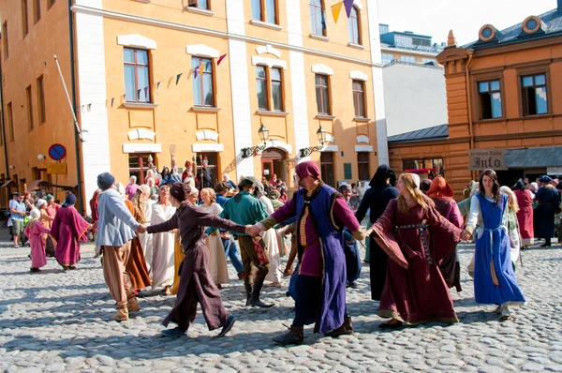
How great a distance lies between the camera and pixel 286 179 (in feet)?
76.7

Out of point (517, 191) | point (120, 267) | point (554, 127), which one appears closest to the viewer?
point (120, 267)

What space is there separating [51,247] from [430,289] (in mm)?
10158

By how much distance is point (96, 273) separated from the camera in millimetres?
11680

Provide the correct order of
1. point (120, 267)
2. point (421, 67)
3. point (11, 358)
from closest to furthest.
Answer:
point (11, 358) → point (120, 267) → point (421, 67)

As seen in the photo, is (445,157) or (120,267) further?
(445,157)

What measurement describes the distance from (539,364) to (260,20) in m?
19.8

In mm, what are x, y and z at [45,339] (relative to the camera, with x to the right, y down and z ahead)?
(-2578, 1676, 6395)

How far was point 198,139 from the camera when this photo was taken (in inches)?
803

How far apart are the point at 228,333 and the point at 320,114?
62.3 ft

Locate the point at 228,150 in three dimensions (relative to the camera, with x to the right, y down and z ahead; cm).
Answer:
(-193, -132, 2131)

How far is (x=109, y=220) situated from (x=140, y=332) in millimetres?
1515

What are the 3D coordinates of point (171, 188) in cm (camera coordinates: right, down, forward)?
(-121, 3, 648)

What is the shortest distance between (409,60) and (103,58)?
56.2m

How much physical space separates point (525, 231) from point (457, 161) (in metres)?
13.8

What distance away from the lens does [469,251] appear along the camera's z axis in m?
13.0

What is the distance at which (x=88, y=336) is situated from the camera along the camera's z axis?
6.45m

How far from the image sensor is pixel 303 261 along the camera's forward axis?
19.3ft

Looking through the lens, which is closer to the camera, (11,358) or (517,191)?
(11,358)

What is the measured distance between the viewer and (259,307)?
7.68 m

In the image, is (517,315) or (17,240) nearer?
(517,315)

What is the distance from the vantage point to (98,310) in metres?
7.90

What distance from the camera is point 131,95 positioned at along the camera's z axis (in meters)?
19.0
